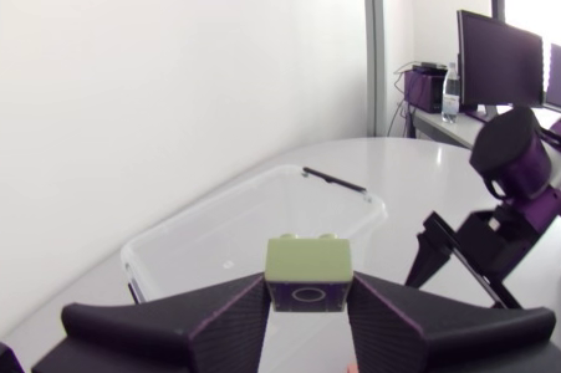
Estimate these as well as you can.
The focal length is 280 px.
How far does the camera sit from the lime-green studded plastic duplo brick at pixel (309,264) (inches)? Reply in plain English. Relative to the camera, the lime-green studded plastic duplo brick at pixel (309,264) sits at a depth of 3.7 in.
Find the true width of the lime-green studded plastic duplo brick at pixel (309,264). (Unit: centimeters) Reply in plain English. The lime-green studded plastic duplo brick at pixel (309,264) has a width of 2.9 cm.
